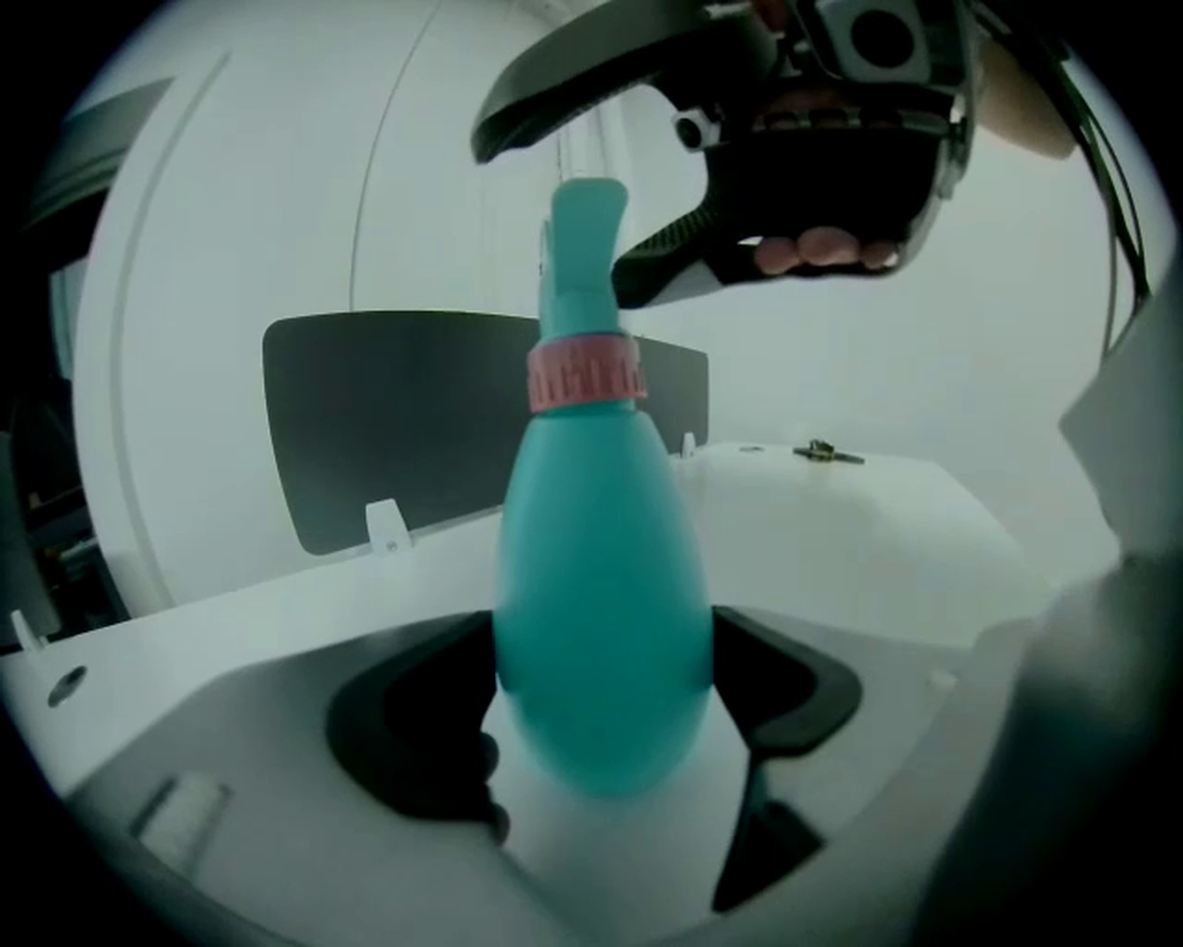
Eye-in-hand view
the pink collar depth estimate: 7 centimeters
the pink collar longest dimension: 3 centimeters
